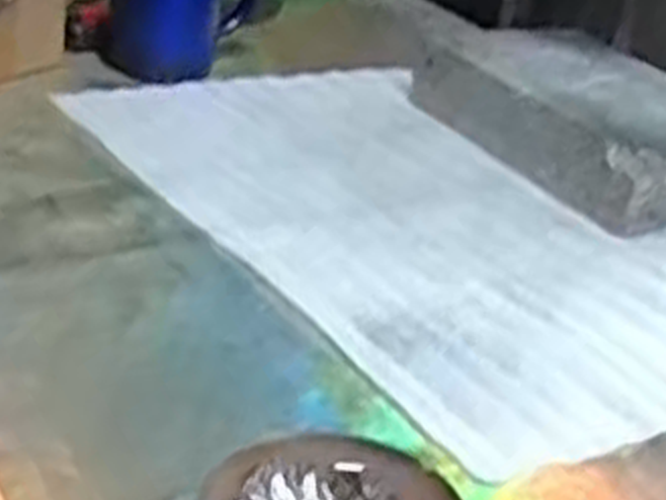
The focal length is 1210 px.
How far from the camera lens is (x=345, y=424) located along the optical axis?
59.1 centimetres

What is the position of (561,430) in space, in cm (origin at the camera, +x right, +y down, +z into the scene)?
(11.4, 8.9, 60.0)

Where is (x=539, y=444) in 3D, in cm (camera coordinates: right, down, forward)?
(10.1, 9.5, 59.2)

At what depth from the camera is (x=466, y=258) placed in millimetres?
756

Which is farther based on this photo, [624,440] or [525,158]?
[525,158]

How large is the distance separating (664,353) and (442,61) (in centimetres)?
35.9

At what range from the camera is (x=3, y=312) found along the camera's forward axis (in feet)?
2.138

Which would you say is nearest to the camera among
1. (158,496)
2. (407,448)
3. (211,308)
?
(158,496)

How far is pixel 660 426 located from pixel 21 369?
0.324 m

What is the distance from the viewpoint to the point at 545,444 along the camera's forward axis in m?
0.590

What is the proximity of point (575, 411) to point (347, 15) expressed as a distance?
2.389 feet

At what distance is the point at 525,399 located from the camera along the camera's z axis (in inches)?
24.34

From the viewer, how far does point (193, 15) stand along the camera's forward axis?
0.967m

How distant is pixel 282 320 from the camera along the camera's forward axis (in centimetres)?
66.9

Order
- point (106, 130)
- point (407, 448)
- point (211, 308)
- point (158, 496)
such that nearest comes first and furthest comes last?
point (158, 496), point (407, 448), point (211, 308), point (106, 130)

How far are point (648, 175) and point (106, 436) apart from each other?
421mm

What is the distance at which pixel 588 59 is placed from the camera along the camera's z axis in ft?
3.138

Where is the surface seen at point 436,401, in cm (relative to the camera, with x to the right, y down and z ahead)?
(5.2, 7.7, 61.3)

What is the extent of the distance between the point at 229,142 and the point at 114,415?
0.341 m

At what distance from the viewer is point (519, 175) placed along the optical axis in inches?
34.52

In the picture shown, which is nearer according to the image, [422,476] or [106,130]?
[422,476]

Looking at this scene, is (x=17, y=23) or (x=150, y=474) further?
(x=17, y=23)

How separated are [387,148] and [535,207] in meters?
0.124
